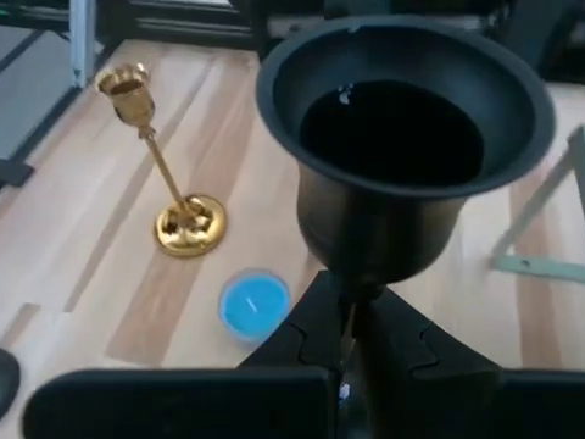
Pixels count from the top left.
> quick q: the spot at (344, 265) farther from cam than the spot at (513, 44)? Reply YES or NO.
NO.
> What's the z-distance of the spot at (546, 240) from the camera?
It's about 0.333 metres away.
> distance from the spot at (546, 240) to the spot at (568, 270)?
About 0.030 metres apart.
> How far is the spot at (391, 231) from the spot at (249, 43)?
Estimated: 0.509 metres.
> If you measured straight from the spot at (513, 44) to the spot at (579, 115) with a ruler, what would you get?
Around 0.340 metres.
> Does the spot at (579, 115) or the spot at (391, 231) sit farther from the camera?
That would be the spot at (579, 115).
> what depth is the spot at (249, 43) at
0.513 metres.
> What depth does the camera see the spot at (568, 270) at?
0.315 metres.
